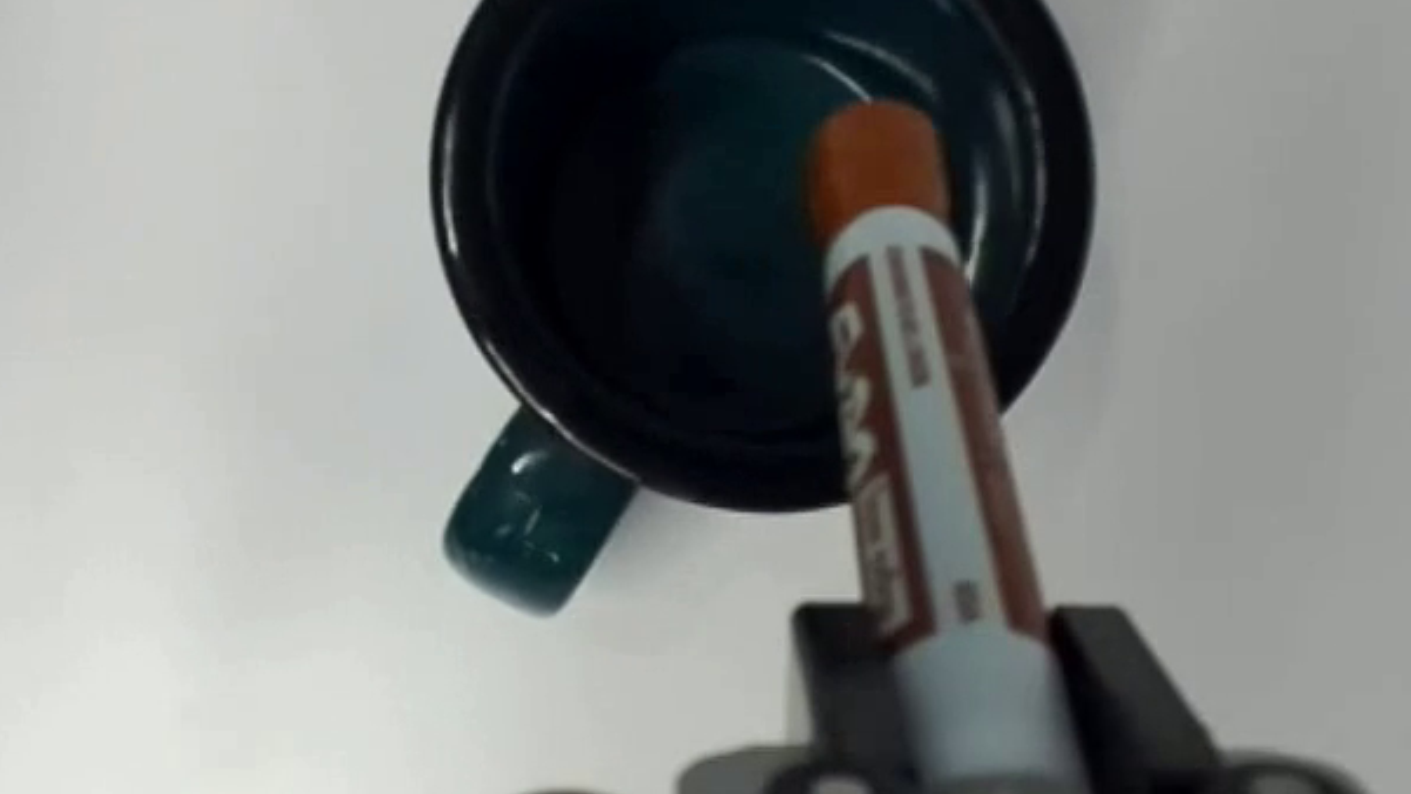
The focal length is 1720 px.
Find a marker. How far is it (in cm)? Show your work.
Pixel: (949, 574)
Opposite edges: (853, 518), (1014, 481)
Apparent size = √((1014 - 853)² + (518 - 481)²) = 165 px
True size ≈ 1.7 cm
Distance from the camera = focal length · true size / apparent size = 1720 · 1.7 / 165 = 17.7 cm
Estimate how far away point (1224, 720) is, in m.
0.36
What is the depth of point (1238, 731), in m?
0.36
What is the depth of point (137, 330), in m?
0.36
